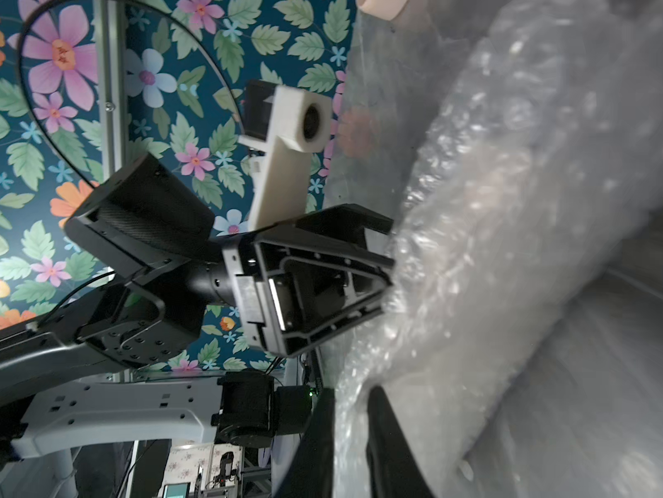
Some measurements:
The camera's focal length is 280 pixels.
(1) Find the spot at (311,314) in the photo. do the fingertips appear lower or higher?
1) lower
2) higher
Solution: 1
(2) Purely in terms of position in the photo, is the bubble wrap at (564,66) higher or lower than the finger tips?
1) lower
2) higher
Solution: 2
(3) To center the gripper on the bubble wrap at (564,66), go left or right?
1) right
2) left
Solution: 1
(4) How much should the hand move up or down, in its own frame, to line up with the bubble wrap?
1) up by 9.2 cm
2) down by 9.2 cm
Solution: 1
